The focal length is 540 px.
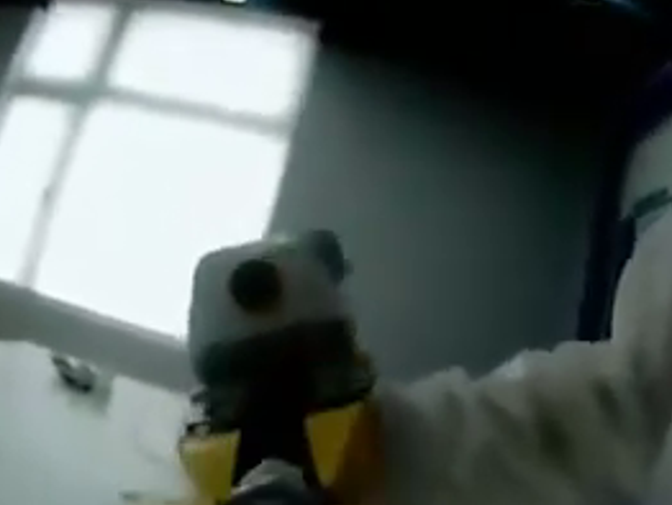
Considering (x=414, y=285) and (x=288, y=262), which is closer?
(x=288, y=262)

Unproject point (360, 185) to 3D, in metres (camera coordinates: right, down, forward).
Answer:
(0.117, -0.313, 2.549)

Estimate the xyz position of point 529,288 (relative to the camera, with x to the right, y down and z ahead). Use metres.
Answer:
(0.940, 0.168, 2.511)

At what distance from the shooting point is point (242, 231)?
8.302 ft

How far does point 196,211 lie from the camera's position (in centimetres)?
253.2

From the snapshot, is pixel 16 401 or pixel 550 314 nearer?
pixel 16 401

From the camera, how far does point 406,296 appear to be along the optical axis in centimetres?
248.7

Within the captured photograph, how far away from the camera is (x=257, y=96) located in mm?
2621

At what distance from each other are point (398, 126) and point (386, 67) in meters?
0.324

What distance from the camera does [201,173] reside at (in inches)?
100.65

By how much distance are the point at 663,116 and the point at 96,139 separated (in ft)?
9.038

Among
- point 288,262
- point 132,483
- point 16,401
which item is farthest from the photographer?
point 16,401

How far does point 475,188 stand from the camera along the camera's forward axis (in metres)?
2.568

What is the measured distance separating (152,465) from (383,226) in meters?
1.696

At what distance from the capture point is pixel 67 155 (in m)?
2.529

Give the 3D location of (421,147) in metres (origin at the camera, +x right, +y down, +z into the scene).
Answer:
(0.422, -0.507, 2.586)

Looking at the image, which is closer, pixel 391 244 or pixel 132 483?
pixel 132 483

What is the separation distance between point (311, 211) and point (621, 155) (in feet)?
5.250

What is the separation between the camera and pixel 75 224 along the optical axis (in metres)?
2.491

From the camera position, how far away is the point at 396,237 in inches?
99.32

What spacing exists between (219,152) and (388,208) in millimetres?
860

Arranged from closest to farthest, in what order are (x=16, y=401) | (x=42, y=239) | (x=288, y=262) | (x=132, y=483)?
(x=288, y=262) < (x=132, y=483) < (x=16, y=401) < (x=42, y=239)

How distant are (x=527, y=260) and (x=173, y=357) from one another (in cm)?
175.1
